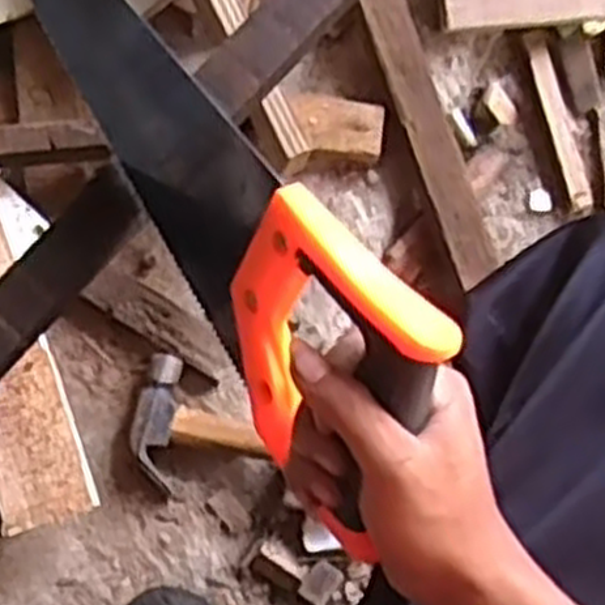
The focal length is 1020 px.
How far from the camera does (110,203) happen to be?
1.664 ft

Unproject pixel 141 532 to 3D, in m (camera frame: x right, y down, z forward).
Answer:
(-0.113, 0.162, 0.698)

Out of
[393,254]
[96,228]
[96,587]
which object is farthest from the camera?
[393,254]

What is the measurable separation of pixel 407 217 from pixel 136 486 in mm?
284

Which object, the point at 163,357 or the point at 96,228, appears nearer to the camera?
the point at 96,228

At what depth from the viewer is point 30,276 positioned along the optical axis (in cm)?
49.2

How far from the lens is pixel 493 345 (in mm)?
547

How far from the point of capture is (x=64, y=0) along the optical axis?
504 mm

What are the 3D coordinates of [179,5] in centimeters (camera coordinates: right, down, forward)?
(-8.9, -21.2, 74.6)

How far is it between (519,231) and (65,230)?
0.424 meters

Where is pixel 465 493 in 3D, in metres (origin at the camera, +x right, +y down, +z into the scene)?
(0.064, 0.076, 0.407)

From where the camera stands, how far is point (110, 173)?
1.676 ft

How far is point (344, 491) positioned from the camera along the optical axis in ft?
1.410

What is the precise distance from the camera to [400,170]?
0.777 m

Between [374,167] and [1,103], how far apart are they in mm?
283

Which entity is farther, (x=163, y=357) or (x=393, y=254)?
(x=393, y=254)

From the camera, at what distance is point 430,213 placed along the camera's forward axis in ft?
2.559

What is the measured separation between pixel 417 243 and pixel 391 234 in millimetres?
21

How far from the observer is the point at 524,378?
516 mm

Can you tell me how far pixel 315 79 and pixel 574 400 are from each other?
1.271ft

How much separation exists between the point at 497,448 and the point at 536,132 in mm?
403

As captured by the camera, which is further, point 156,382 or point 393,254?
point 393,254

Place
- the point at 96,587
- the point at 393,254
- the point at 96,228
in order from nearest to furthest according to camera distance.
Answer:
the point at 96,228, the point at 96,587, the point at 393,254
